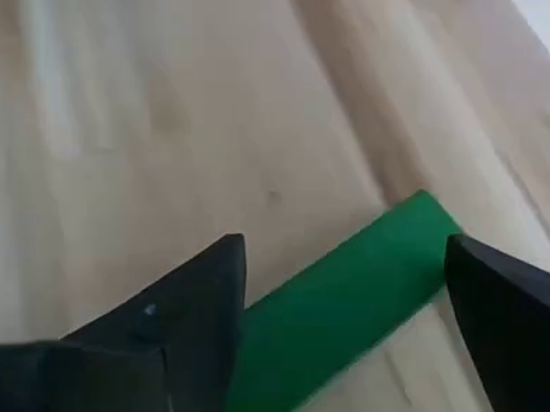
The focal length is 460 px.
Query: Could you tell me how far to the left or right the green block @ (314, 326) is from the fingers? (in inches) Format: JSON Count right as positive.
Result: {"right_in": -0.4}
